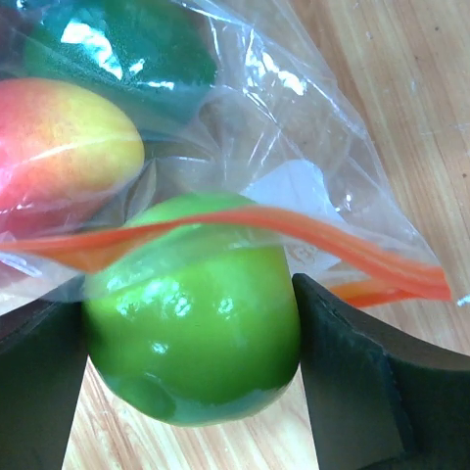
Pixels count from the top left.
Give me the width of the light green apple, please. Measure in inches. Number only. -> 2.5
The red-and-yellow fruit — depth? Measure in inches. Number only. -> 4.9
